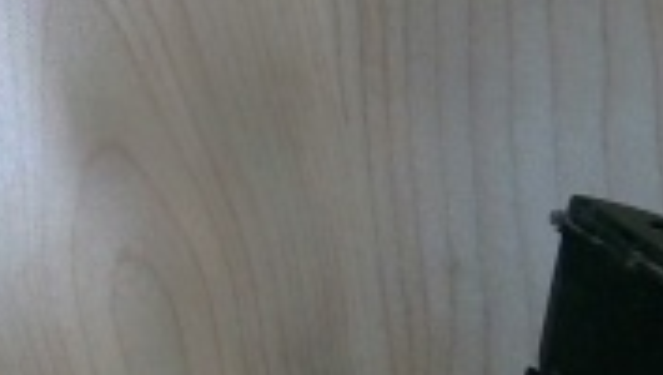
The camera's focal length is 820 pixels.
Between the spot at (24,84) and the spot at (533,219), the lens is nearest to the spot at (24,84).
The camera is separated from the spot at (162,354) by 15.6 centimeters.
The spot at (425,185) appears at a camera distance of 15.8 centimeters.
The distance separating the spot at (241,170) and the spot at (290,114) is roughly 1.4 centimeters.
